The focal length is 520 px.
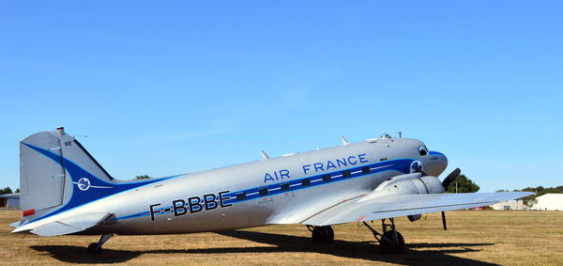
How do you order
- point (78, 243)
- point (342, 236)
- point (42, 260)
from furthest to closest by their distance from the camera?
point (342, 236) > point (78, 243) > point (42, 260)

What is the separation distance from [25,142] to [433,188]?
1467 centimetres

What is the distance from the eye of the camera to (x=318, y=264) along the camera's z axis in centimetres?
1612

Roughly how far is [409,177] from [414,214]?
4.83 meters

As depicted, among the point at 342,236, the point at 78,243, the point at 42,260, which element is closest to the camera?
the point at 42,260

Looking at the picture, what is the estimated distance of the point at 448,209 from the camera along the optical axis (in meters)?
16.2

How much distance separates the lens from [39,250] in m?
18.4

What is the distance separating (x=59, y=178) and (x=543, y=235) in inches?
914

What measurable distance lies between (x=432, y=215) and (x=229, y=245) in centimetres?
3355

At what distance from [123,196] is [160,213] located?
138 centimetres

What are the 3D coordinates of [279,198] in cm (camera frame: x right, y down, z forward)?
(-9, 247, 1947)

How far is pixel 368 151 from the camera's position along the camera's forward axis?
21.5 m

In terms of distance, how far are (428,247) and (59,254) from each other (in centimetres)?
1387

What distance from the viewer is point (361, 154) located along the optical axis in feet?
69.9

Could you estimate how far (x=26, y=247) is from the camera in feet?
64.1

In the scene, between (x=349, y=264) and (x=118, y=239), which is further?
(x=118, y=239)

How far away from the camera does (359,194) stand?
68.2ft

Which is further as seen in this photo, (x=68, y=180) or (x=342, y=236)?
(x=342, y=236)

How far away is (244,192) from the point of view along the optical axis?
18.8m

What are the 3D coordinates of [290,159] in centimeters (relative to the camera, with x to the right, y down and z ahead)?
(35, 103, 2034)

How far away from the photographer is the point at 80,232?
53.8 ft

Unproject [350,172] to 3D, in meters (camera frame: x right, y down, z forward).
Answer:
(2.76, 1.58, 20.73)

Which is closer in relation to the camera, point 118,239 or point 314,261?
point 314,261
